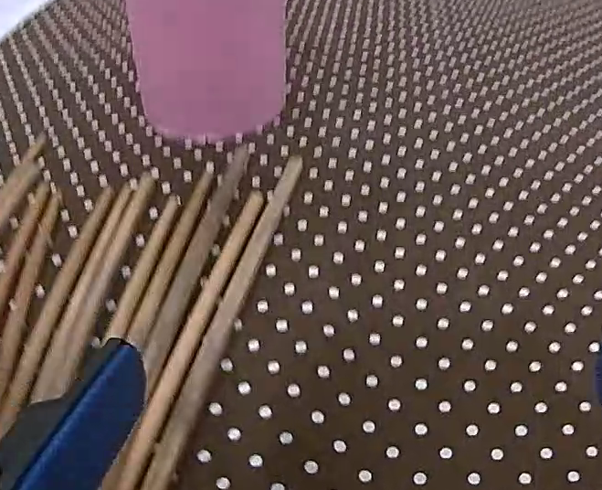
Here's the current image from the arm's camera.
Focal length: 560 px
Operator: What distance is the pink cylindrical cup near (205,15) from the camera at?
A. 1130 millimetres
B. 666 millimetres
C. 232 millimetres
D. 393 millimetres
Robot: C. 232 millimetres
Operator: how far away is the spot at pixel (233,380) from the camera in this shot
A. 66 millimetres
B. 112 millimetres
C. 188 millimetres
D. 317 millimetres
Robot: C. 188 millimetres
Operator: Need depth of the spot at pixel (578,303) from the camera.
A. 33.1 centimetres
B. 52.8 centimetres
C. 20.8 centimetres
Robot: C. 20.8 centimetres
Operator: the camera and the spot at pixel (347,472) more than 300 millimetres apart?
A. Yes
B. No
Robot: B. No
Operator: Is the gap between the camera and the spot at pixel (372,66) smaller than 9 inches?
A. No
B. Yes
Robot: A. No
